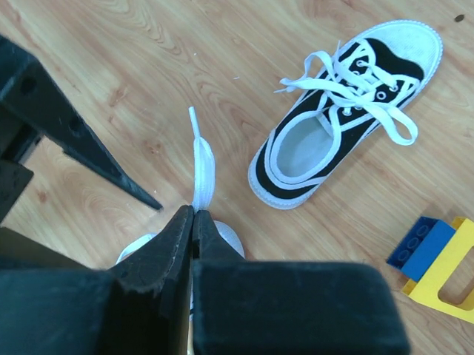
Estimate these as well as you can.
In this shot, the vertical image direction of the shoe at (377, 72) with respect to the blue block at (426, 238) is up.
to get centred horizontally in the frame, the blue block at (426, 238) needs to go left.
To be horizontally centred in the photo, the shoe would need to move left.
